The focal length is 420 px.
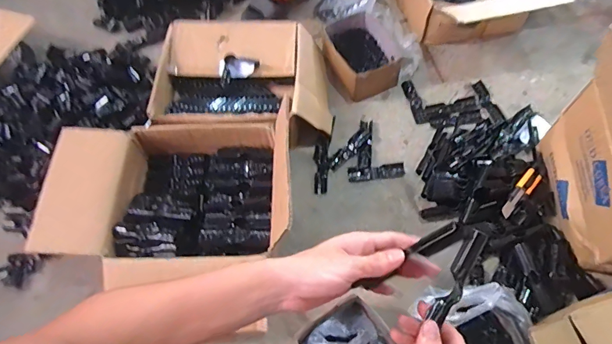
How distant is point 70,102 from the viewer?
1022 mm

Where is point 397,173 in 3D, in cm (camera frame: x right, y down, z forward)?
(21.0, 0.3, 96.6)

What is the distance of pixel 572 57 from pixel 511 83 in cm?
17.2

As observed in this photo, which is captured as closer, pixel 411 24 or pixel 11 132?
pixel 11 132

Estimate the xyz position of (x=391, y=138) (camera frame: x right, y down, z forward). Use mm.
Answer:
(207, -81, 1009)

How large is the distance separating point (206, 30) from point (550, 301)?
940 mm

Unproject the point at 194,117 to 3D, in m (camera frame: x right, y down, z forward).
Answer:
(-0.245, -0.120, 0.914)

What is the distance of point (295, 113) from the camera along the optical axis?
90.6 centimetres

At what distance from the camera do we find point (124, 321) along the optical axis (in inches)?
15.85

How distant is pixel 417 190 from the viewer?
3.094 feet

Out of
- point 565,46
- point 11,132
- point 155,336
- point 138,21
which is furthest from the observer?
point 138,21

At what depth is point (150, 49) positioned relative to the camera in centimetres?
114.3

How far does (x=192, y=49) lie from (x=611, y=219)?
91.5 cm

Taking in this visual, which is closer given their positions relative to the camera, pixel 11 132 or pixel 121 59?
pixel 11 132

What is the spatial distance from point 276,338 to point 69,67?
2.860ft

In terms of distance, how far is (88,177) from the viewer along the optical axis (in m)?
0.81

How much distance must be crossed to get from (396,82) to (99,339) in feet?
2.90

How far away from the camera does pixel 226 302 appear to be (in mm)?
419

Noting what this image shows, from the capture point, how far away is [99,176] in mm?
816

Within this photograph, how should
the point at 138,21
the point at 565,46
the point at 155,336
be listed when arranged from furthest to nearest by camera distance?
the point at 138,21 → the point at 565,46 → the point at 155,336

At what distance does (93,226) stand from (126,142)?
0.628 feet

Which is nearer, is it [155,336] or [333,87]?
[155,336]

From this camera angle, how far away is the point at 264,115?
0.90 metres
